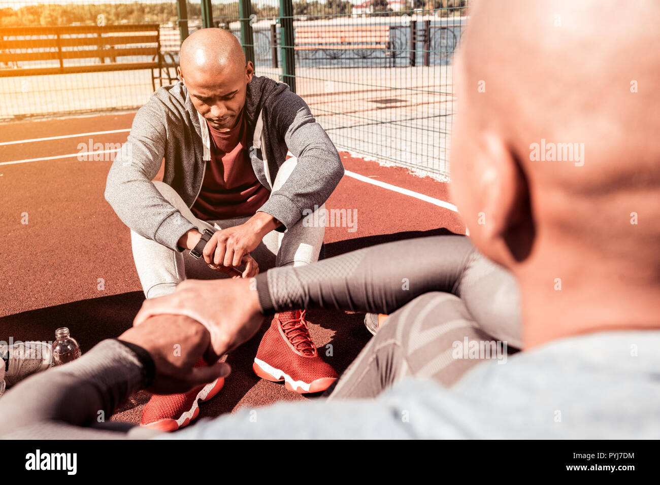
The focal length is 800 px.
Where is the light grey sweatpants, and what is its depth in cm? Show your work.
Position in the image: (186, 266)
Edges: (136, 262), (325, 228)
Size in the image = sqrt((325 - 136)^2 + (262 - 228)^2) = 192 px
Actual size ≈ 50.2 cm
Depth = focal length * actual size / size in the image = 800 * 50.2 / 192 = 209.2 cm
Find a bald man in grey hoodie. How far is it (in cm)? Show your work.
Position in the image: (227, 197)
Edges: (204, 32), (260, 375)
Size in the image = sqrt((260 - 204)^2 + (375 - 32)^2) = 348 px
Actual size ≈ 92.5 cm
Depth = focal length * actual size / size in the image = 800 * 92.5 / 348 = 212.6 cm
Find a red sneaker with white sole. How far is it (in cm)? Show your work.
Position in the image: (292, 355)
Edges: (270, 322), (317, 392)
Size in the image = sqrt((317 - 270)^2 + (392 - 322)^2) = 84 px
Actual size ≈ 21.4 cm
Depth = focal length * actual size / size in the image = 800 * 21.4 / 84 = 203.8 cm
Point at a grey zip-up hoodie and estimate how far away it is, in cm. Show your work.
Position in the image: (194, 153)
Edges: (109, 175), (330, 141)
Size in the image = sqrt((330 - 109)^2 + (175 - 141)^2) = 224 px
Actual size ≈ 61.0 cm
Depth = focal length * actual size / size in the image = 800 * 61.0 / 224 = 217.9 cm
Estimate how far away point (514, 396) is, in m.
1.02
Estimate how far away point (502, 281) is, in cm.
134.6
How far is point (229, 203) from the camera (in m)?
2.30
